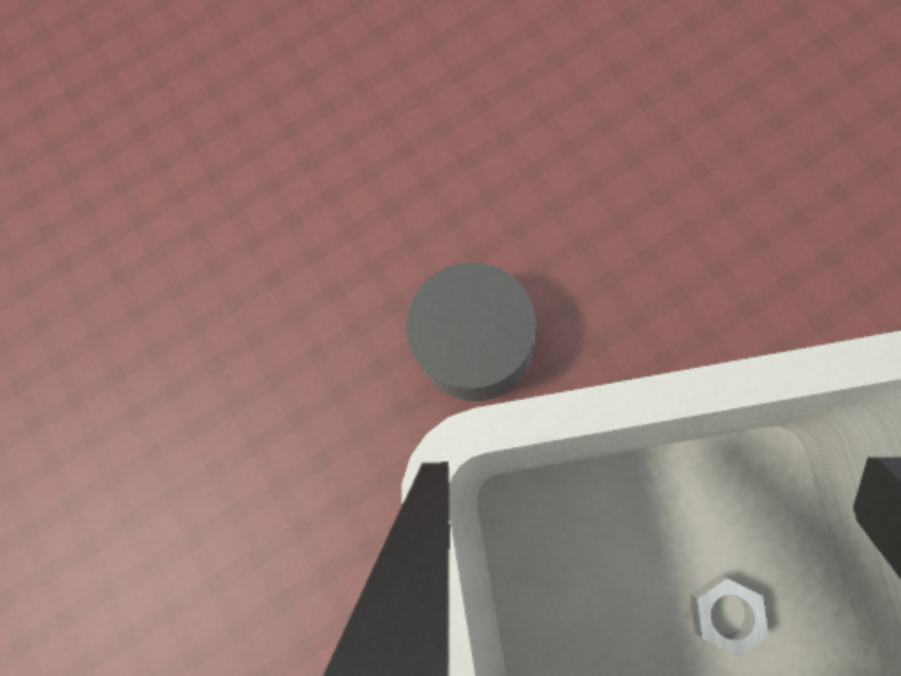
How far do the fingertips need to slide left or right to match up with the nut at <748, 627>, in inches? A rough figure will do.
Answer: Right 2 inches.
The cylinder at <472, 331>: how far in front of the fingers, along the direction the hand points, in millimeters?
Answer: 88 millimeters.
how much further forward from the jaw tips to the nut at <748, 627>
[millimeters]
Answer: 48 millimeters.
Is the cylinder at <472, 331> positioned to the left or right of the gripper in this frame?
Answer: Left.
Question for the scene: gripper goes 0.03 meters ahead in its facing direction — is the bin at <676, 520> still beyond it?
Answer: Yes.
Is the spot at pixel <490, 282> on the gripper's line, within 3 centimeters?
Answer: Yes.
